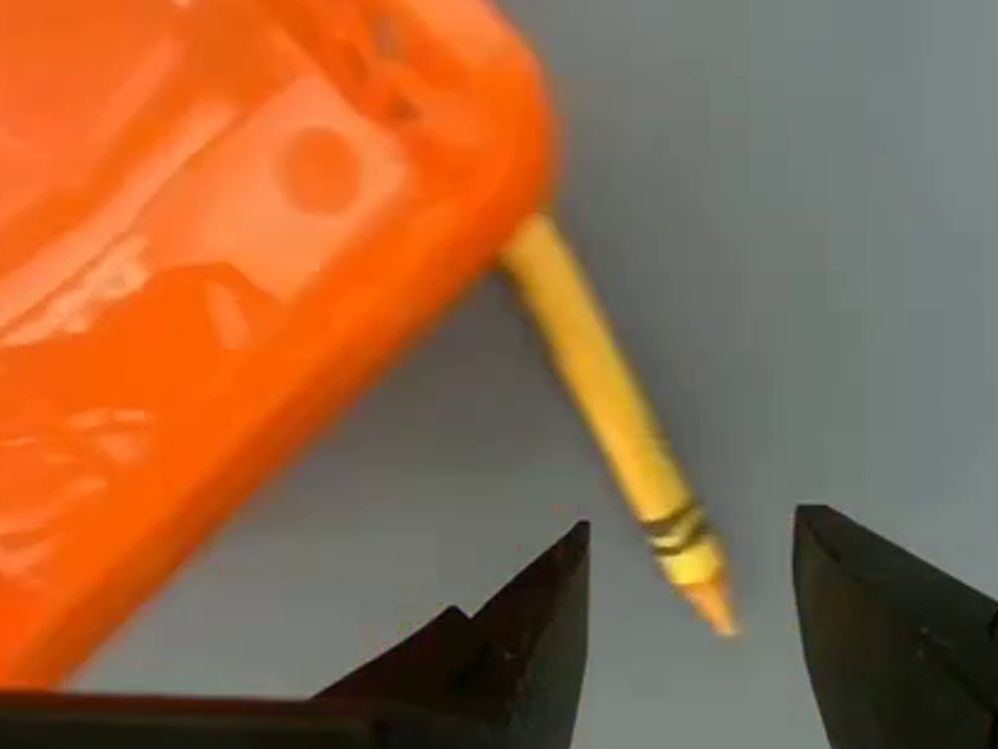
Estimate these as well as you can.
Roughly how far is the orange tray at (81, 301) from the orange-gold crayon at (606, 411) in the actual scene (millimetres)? Around 77 mm.
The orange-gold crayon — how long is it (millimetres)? Approximately 74 mm.
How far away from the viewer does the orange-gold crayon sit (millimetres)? Its depth is about 118 mm.
